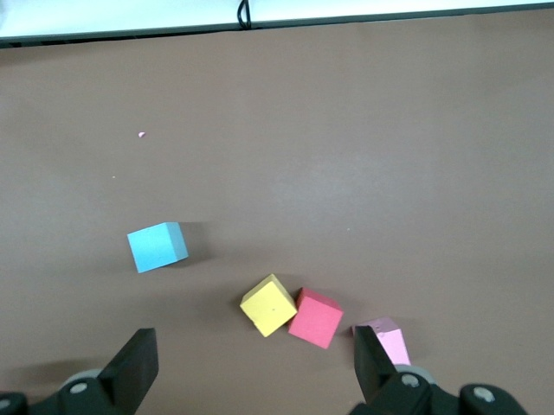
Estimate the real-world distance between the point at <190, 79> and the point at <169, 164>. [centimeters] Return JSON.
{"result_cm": 14.4}

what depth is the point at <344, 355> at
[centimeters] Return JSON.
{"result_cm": 53.2}

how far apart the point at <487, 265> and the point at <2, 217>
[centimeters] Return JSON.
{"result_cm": 79.2}

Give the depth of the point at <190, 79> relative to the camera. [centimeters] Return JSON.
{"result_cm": 54.5}

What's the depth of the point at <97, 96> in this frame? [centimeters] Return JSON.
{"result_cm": 54.6}

